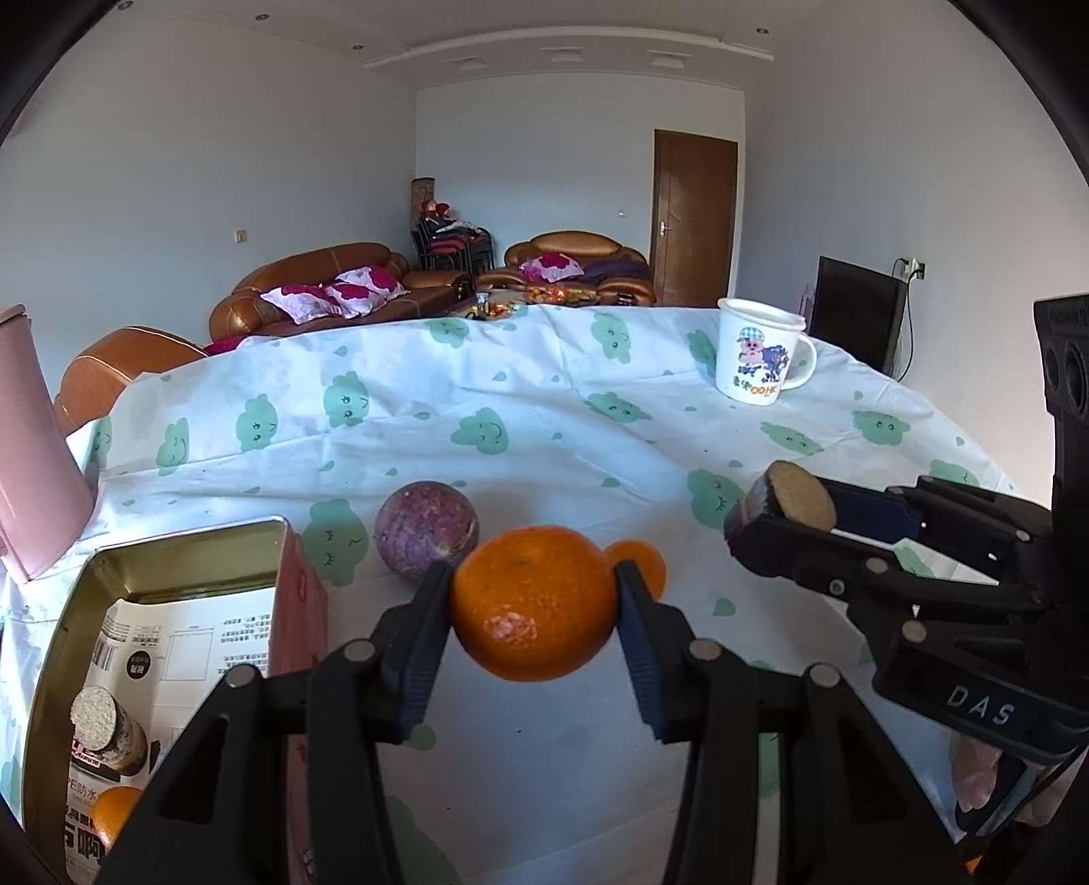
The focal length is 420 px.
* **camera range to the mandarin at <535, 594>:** 9.6cm
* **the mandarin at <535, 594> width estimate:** 4.3cm
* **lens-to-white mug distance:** 35.0cm
